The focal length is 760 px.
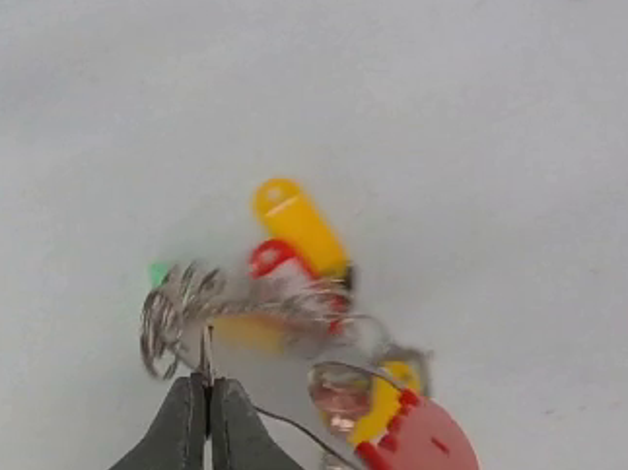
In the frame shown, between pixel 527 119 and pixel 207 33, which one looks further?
pixel 527 119

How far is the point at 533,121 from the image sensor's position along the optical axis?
36.1 centimetres

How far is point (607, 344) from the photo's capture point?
13.59 inches

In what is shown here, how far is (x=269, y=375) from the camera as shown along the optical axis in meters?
0.29

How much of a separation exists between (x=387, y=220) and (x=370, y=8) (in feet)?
0.31

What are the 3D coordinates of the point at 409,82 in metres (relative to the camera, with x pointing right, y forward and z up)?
(0.040, 0.347, 0.066)

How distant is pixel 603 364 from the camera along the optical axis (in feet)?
1.12

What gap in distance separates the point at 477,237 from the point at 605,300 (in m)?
0.07

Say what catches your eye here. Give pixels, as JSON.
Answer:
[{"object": "keyring", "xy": [245, 303]}, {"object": "red curved band", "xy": [420, 459]}]

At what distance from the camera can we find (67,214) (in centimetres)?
28.9

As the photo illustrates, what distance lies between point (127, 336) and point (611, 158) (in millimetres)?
233

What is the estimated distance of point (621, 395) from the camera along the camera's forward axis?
13.44 inches

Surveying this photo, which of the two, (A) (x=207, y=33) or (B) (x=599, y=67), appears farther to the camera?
(B) (x=599, y=67)

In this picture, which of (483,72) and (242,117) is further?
(483,72)

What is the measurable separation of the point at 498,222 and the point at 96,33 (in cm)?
18.8

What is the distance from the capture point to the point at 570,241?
352 mm

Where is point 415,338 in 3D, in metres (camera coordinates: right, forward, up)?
(0.041, 0.320, -0.043)

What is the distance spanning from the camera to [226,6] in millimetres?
330
